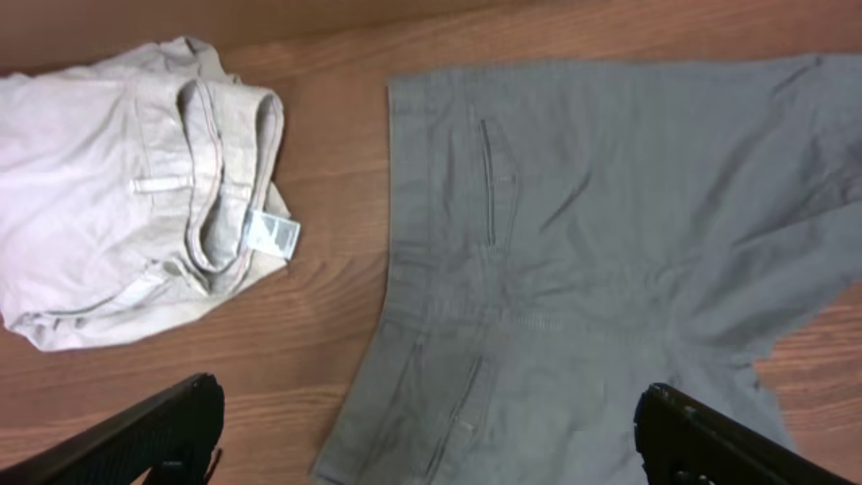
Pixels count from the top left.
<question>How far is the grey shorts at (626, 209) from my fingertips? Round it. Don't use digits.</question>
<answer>Forty-one centimetres.</answer>
